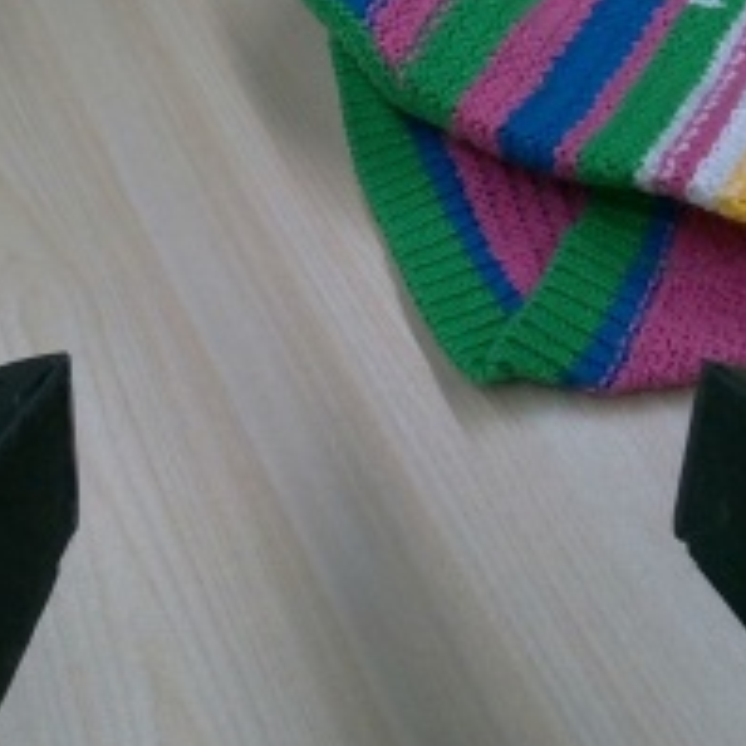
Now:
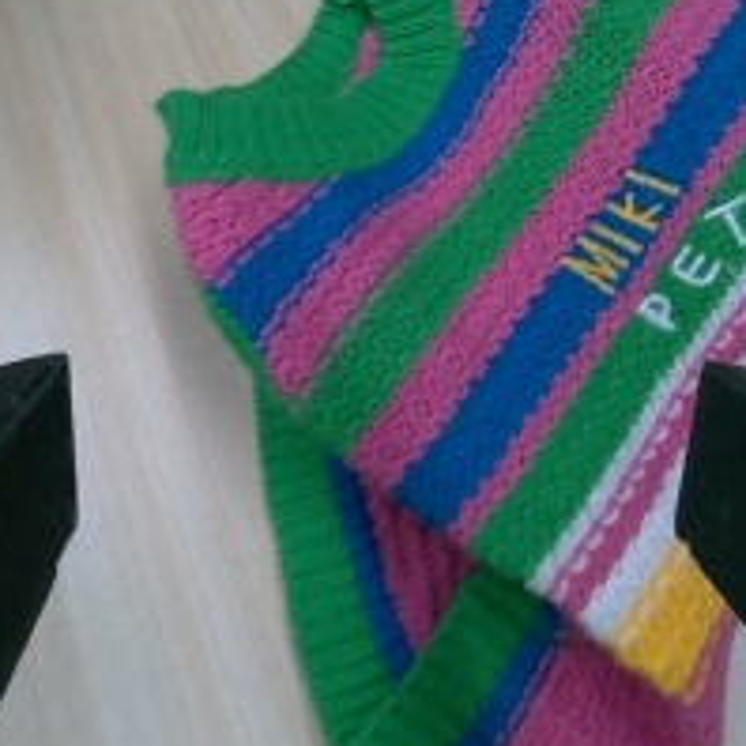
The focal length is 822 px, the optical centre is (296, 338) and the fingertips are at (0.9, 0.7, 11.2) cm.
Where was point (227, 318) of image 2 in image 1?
[336, 2]
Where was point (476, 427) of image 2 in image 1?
[563, 88]
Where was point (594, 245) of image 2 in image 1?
out of view
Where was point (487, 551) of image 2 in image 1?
[594, 159]
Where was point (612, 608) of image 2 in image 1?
[717, 171]
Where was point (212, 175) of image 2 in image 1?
out of view
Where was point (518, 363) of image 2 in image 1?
[590, 48]
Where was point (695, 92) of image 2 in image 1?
out of view
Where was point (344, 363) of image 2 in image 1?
[441, 39]
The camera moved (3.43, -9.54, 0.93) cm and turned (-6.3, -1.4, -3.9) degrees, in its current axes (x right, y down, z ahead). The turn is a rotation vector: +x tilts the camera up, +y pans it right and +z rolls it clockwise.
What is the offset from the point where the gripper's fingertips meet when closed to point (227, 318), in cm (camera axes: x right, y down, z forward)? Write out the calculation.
Same point in image 1: (336, 2)
Lens distortion: small
Without the rotation = (336, 2) rotated by (6.3, 1.4, 3.9) degrees = (386, -105)
Shift in y = -105 - 318 = -423 px
Pixels from centre = -105 - 338 = -443 px
Depth = (focal length * move down - pixels from centre * move ahead) / shift = (822 * (-9.54) - (-443) * 0.93) / (-423) = (-7841.88 - (-411.99)) / (-423) = -7429.89 / (-423) = 17.6 cm
Right of the camera = (x - centre x) * depth / focal length = (227 - 296) * 17.6 / 822 = -1.5 cm
Down from the camera = (y - centre y) * depth / focal length = (318 - 338) * 17.6 / 822 = -0.4 cm
From the fingertips = (right, down, depth) - fingertips = (-1.5, -0.4, 17.6) - (0.9, 0.7, 11.2) = (-2.4, -1.1, 6.4) cm
Is that point where the fingertips would close? no
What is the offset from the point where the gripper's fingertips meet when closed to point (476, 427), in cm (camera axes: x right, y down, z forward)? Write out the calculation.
Same point in image 1: (563, 88)
Lens distortion: small
Without the rotation = (563, 88) rotated by (6.3, 1.4, 3.9) degrees = (617, 4)
Shift in y = 4 - 427 = -423 px
Pixels from centre = 4 - 338 = -334 px
Depth = (focal length * move down - pixels from centre * move ahead) / shift = (822 * (-9.54) - (-334) * 0.93) / (-423) = (-7841.88 - (-310.62)) / (-423) = -7531.26 / (-423) = 17.8 cm
Right of the camera = (x - centre x) * depth / focal length = (476 - 296) * 17.8 / 822 = 3.9 cm
Down from the camera = (y - centre y) * depth / focal length = (427 - 338) * 17.8 / 822 = 1.9 cm
From the fingertips = (right, down, depth) - fingertips = (3.9, 1.9, 17.8) - (0.9, 0.7, 11.2) = (3.0, 1.2, 6.6) cm
Is that point where the fingertips would close? no
